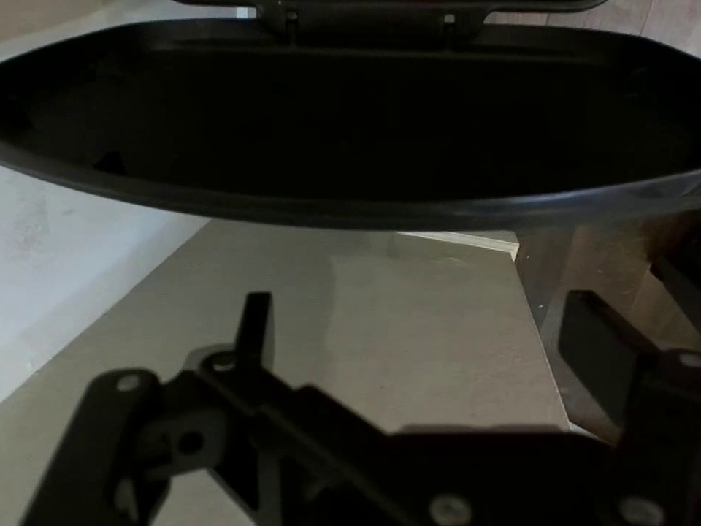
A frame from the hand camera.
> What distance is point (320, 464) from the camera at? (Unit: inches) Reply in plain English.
About 3.2 inches.
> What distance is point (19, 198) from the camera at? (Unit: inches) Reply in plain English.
About 18.2 inches.
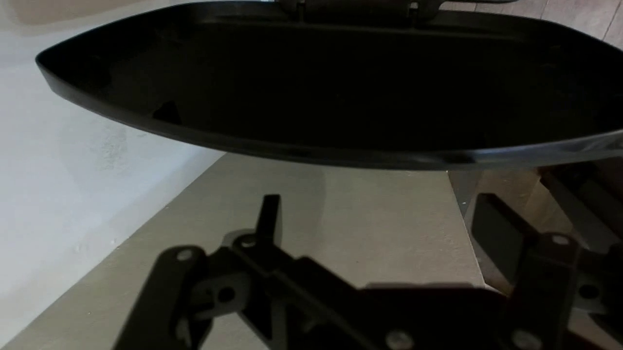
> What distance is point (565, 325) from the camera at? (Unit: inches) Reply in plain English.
About 2.9 inches.
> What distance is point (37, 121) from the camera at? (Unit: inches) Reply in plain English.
About 14.2 inches.
